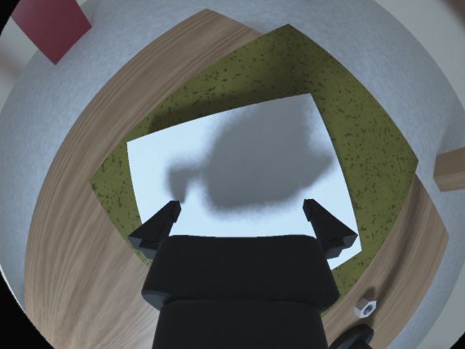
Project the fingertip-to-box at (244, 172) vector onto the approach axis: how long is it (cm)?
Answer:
2.5 centimeters along the approach axis.
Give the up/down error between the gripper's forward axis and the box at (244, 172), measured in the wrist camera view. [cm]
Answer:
About 1.7 centimeters up.
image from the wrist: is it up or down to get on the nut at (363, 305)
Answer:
Direction: down.
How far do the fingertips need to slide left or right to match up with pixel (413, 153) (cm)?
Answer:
For pixel (413, 153): 31.6 centimeters right.
